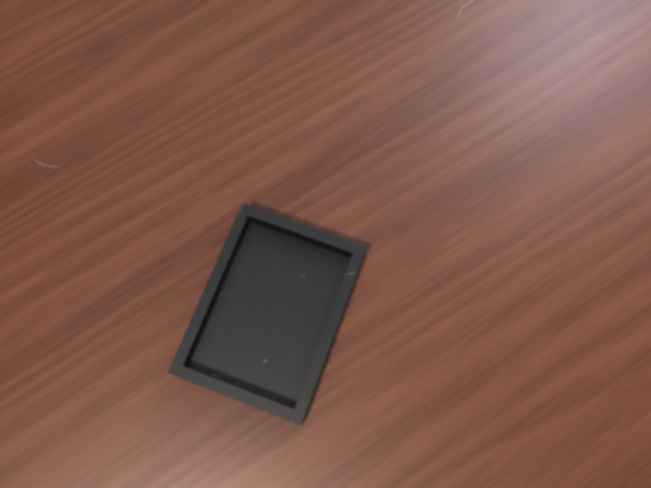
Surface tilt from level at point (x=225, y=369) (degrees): 0
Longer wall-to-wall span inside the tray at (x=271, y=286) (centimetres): 6.3
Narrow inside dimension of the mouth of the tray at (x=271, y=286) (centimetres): 4.4
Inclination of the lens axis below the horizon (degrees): 73
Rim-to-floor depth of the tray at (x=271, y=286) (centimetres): 0.8
